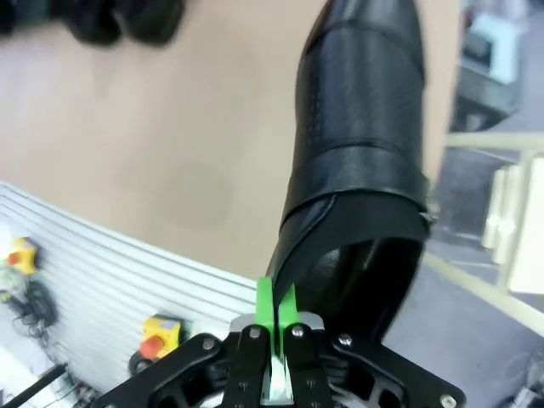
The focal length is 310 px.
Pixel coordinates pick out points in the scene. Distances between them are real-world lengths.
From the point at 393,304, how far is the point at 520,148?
27.23 inches

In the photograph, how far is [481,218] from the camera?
3.684 feet

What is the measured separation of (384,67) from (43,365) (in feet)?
4.16

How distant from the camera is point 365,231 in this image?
10.8 centimetres

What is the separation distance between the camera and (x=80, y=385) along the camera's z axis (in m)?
0.72

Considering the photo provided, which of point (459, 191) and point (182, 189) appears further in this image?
point (459, 191)

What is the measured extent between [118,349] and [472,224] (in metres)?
1.38

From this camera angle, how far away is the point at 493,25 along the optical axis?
0.63 m

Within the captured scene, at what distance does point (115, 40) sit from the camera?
39.7 cm

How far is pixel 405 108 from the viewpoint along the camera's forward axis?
0.13 meters

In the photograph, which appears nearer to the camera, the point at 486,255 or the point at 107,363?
the point at 107,363

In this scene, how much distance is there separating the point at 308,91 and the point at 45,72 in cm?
59.3

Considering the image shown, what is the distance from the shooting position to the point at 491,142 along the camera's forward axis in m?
0.64

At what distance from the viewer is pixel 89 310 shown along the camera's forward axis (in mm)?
677

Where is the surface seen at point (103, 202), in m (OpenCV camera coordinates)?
(-0.273, -0.012, 0.450)

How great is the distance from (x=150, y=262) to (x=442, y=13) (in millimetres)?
679

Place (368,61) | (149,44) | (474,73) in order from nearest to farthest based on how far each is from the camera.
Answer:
(368,61), (149,44), (474,73)

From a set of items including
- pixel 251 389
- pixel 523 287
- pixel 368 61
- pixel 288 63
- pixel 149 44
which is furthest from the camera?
pixel 523 287

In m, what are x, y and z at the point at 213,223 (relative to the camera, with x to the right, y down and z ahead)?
(-0.079, 0.018, 0.414)

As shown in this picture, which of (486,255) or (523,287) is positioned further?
(486,255)

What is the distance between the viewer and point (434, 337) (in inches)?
48.72

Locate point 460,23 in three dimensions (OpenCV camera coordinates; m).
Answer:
(0.254, -0.251, 0.302)

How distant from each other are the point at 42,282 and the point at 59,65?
617 millimetres
